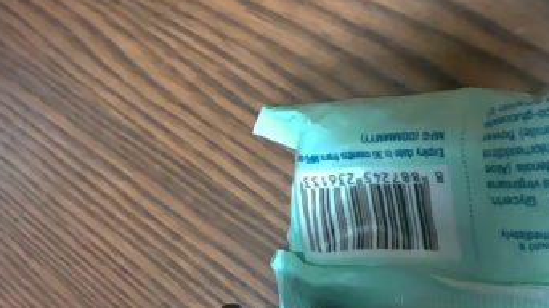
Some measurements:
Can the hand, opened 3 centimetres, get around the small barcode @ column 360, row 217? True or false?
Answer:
True
